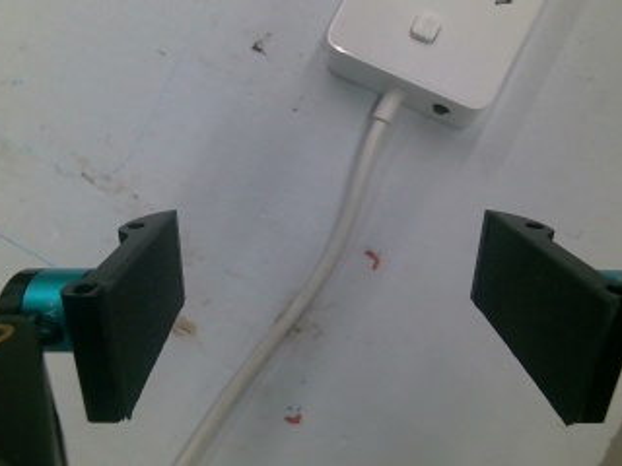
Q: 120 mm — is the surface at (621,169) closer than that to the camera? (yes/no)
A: no
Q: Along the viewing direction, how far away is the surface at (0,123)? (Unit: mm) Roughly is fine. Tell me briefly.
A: 251 mm.
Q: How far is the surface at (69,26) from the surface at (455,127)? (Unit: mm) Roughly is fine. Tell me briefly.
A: It comes to 237 mm.
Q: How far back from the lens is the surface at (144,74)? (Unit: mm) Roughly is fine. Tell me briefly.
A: Its depth is about 245 mm.
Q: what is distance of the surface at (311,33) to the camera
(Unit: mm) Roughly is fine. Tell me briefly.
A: I'd estimate 237 mm.
